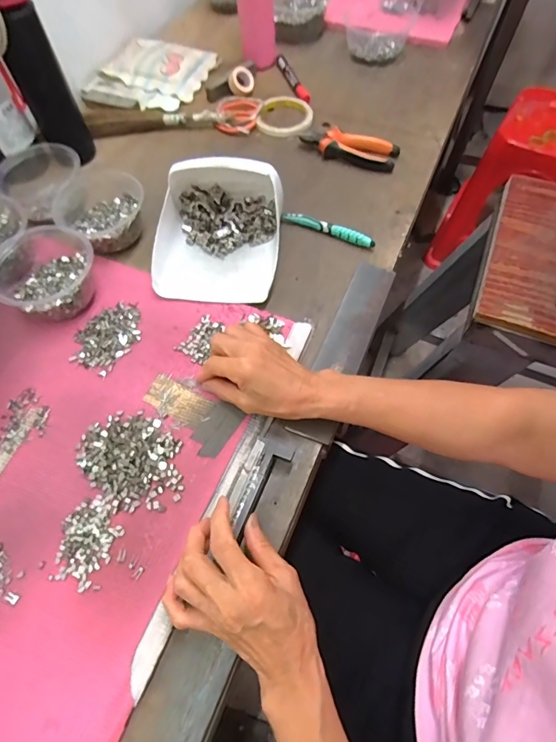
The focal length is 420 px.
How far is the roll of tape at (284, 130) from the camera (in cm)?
70.7
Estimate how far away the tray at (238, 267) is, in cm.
52.9
